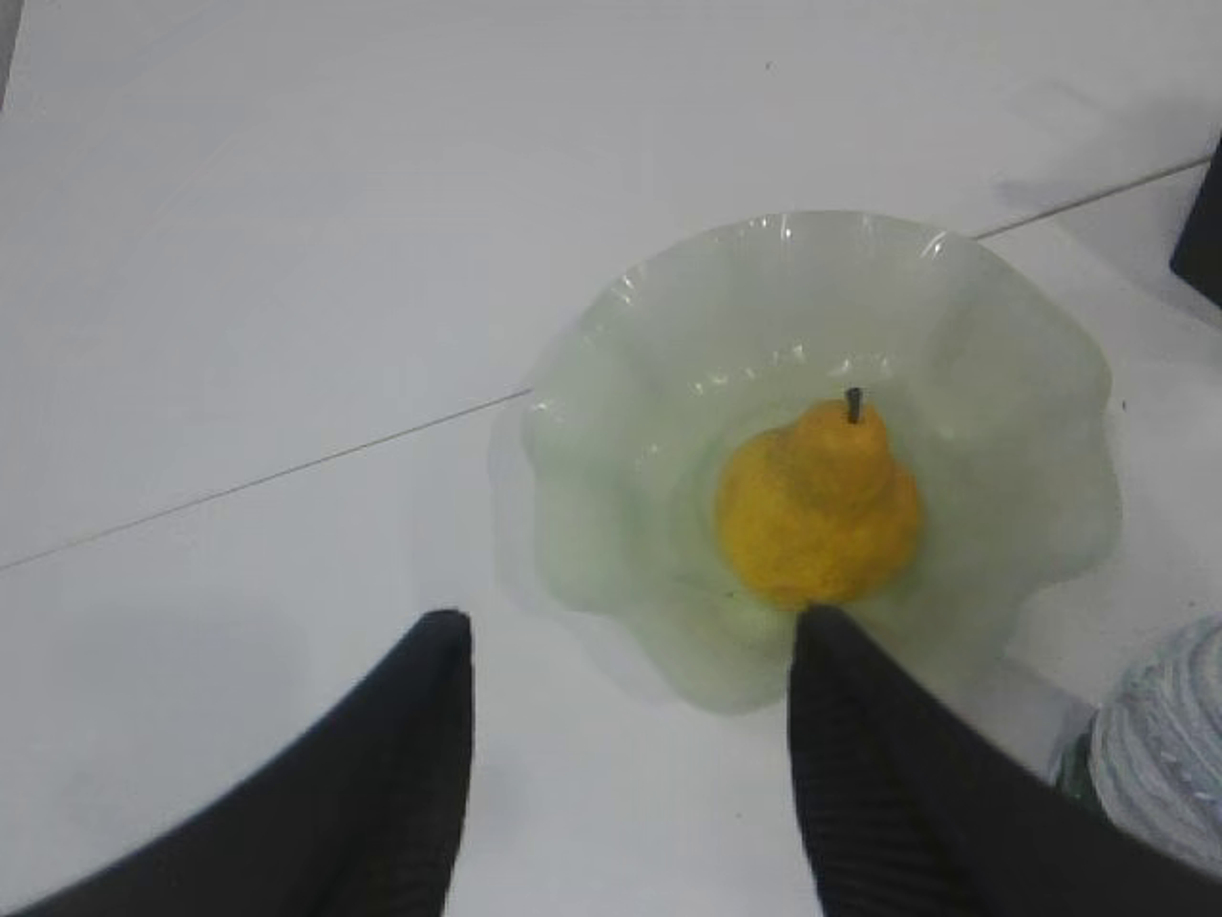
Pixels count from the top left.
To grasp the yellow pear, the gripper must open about 70 mm.
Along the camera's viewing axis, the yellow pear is 320 mm out.
